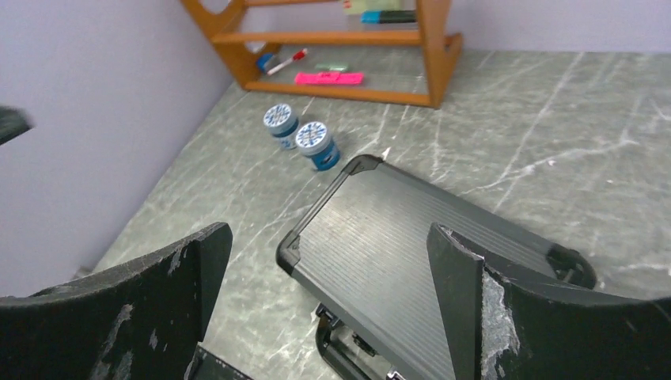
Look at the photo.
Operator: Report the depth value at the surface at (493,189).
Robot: ~20.7 inches.
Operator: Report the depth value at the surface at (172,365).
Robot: ~3.9 inches.
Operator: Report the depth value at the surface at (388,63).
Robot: ~29.9 inches.
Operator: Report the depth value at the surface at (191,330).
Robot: ~4.4 inches.
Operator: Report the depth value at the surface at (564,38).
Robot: ~24.1 inches.
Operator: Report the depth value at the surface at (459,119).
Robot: ~24.3 inches.
